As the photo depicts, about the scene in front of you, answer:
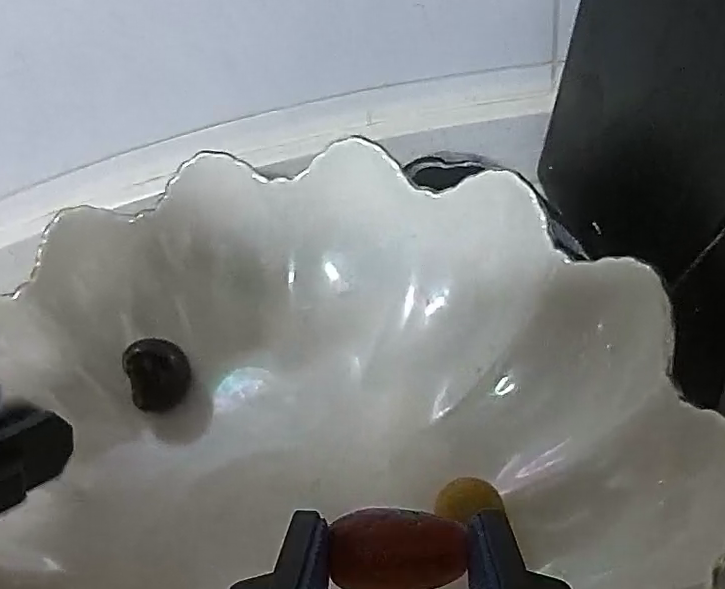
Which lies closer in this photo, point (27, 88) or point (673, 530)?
point (673, 530)

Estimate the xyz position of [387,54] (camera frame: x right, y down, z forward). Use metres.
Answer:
(0.011, -0.114, 0.277)

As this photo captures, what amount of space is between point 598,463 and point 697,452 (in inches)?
1.41

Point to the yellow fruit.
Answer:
[467,496]

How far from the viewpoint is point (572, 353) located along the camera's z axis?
7.34 inches

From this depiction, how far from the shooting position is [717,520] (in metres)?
0.125

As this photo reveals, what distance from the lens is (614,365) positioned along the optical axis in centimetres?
17.3

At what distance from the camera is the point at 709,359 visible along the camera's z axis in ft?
0.551

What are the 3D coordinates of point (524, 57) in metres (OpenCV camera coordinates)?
(0.079, -0.120, 0.286)

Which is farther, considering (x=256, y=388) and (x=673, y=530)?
(x=256, y=388)

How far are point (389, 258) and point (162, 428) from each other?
0.113 meters

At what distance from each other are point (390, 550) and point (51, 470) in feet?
0.309

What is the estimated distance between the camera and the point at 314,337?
0.799 feet

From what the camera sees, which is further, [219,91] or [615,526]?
[219,91]

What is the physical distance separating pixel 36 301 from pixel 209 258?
7.6 centimetres

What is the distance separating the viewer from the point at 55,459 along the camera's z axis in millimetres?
147

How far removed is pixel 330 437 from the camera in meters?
0.222

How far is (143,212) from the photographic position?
0.244m

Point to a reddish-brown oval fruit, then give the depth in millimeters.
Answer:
(397, 554), 114 millimeters
